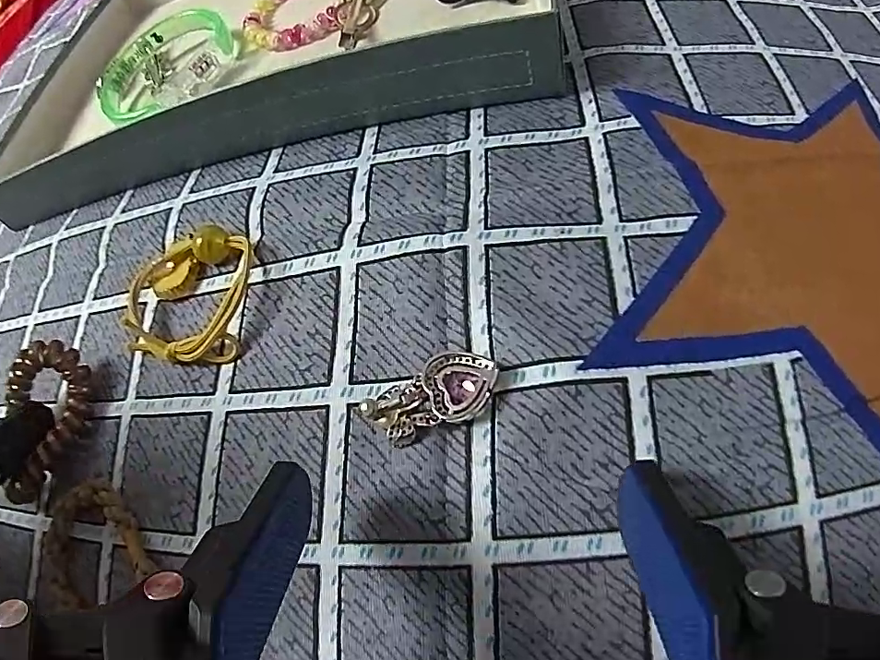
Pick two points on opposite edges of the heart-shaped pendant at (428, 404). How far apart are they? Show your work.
Actual span ≈ 3.2 cm
Edges: (385, 431), (494, 363)
Span in pixels = √((494 − 385)² + (431 − 363)²) = 128 px
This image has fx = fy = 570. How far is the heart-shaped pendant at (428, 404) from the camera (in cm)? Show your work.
Distance = focal length × actual span / span in pixels = 570 × 3.2 / 128 = 14.2 cm
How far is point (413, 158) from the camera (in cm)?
18.5
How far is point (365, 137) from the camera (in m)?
0.198
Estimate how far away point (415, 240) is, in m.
0.166
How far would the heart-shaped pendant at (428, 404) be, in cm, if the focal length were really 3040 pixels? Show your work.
Distance = focal length × actual span / span in pixels = 3040 × 3.2 / 128 = 76.0 cm
